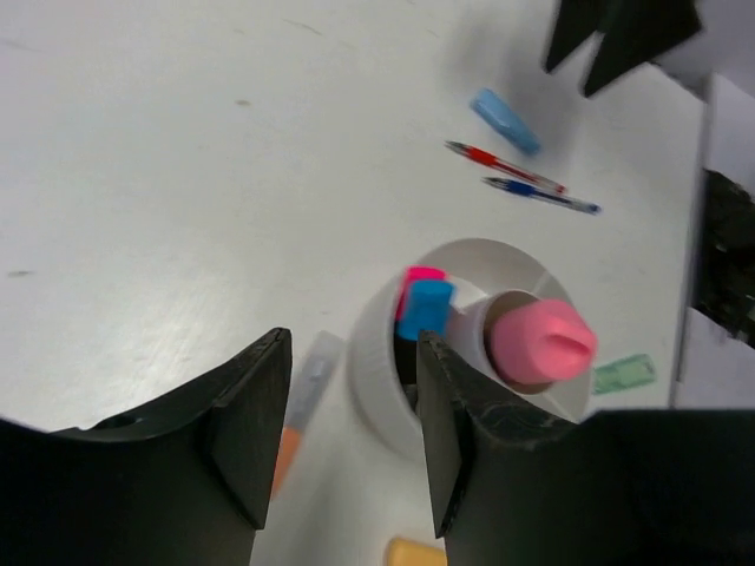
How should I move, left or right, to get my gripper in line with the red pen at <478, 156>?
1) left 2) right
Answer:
2
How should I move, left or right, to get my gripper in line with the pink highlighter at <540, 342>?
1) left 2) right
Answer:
2
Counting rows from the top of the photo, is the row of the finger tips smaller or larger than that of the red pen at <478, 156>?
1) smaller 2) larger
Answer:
2
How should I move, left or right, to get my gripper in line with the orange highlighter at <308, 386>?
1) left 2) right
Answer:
1
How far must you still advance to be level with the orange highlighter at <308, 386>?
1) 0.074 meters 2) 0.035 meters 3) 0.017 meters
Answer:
1
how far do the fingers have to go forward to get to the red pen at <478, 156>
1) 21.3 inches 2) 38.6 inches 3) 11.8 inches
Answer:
3
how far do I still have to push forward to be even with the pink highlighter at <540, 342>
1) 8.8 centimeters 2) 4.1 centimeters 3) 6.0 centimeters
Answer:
2
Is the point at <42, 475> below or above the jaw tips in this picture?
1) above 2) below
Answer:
2
